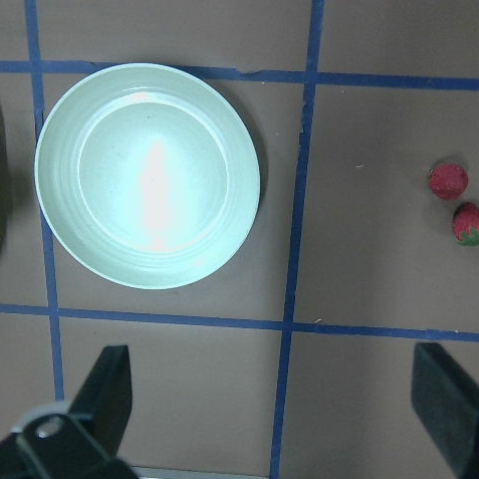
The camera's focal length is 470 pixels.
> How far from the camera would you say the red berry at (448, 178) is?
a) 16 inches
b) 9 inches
a
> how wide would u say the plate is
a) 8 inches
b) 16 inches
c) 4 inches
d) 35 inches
a
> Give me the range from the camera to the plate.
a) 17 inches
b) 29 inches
a
